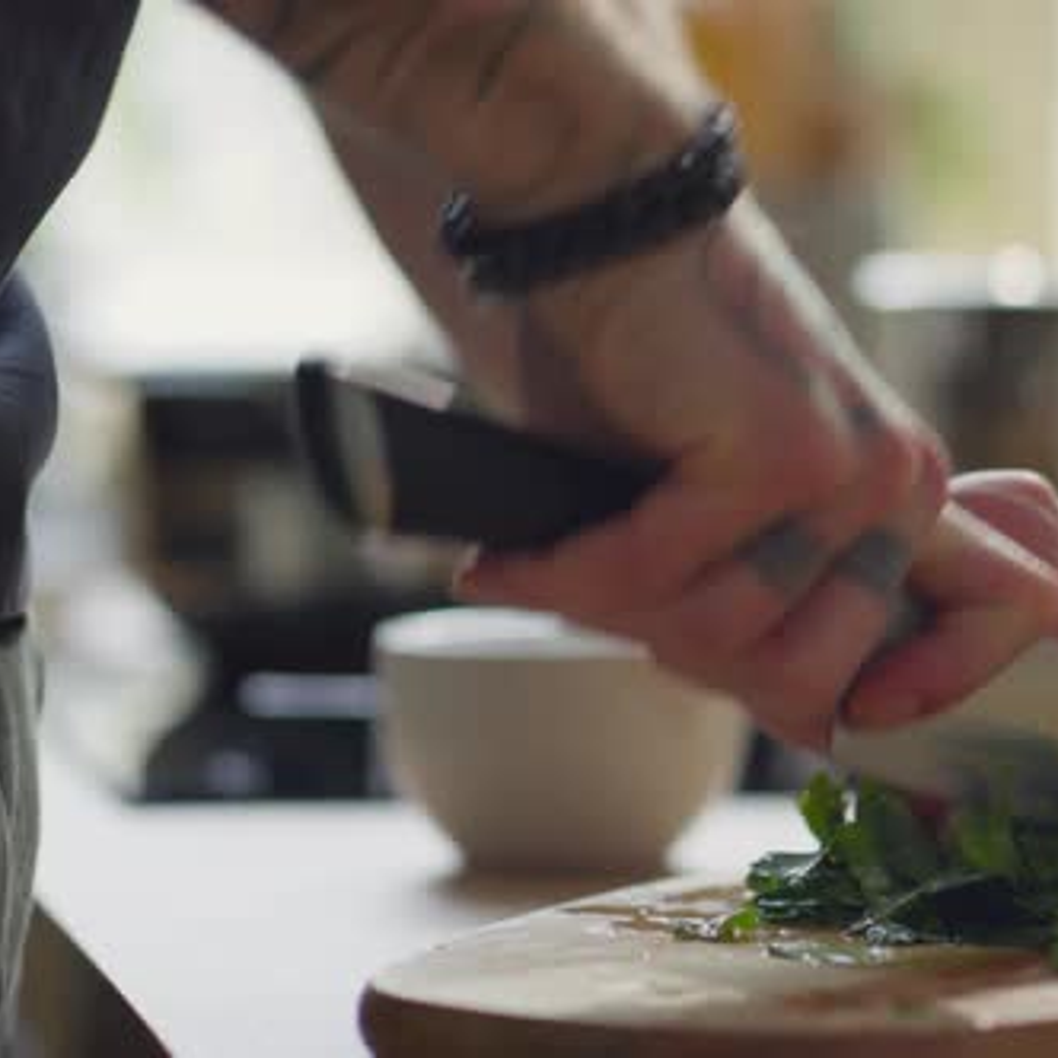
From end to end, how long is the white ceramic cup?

11.2 centimeters

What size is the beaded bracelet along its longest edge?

6.6 centimeters

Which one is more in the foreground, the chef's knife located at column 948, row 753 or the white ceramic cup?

the chef's knife

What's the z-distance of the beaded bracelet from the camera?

92.8 centimeters

